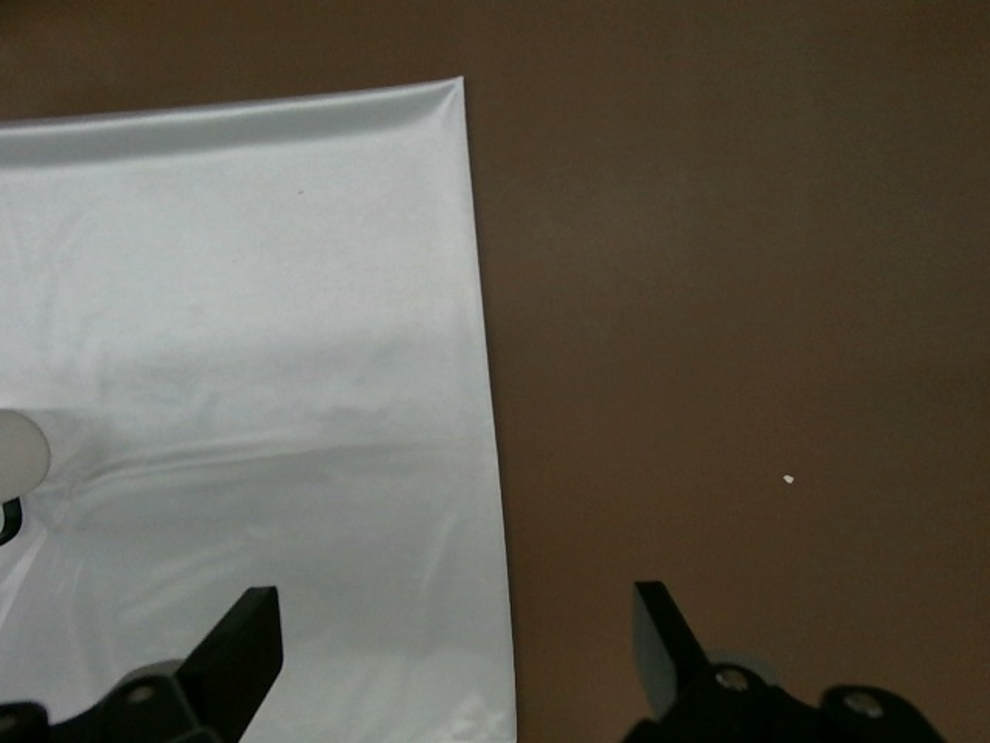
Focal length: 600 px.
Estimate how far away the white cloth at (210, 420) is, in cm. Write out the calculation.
Real size ≈ 44.2 cm
Edge pixels: (41, 427), (491, 409)
Apparent size = √((491 − 41)² + (427 − 409)²) = 450 px
Distance from the camera = focal length × real size / apparent size = 600 × 44.2 / 450 = 58.9 cm
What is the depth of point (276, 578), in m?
0.610
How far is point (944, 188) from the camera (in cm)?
56.3
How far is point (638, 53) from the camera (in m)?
0.542
